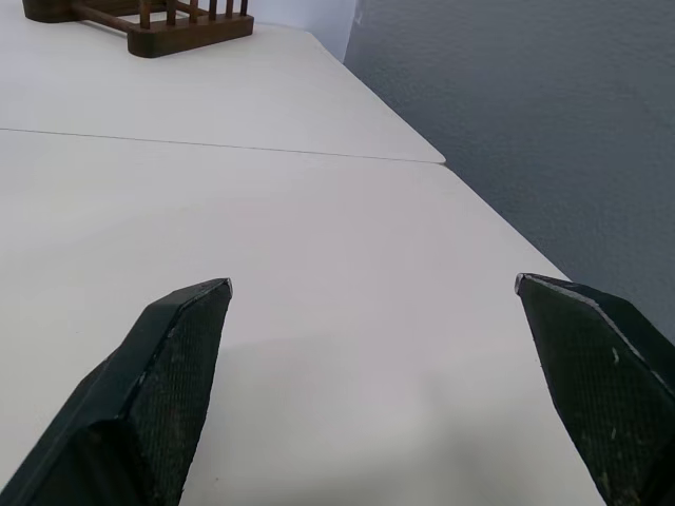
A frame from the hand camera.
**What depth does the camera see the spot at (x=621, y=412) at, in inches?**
Looks like 2.6 inches.

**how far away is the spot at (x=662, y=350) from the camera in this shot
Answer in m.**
About 0.063 metres from the camera.

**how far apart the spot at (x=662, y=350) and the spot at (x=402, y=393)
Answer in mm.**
About 90 millimetres, straight-line.

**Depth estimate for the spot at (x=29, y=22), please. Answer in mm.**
Close to 374 millimetres.

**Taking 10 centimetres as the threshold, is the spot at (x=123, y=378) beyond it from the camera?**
no

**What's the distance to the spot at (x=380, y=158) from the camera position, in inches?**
Looks like 12.3 inches.

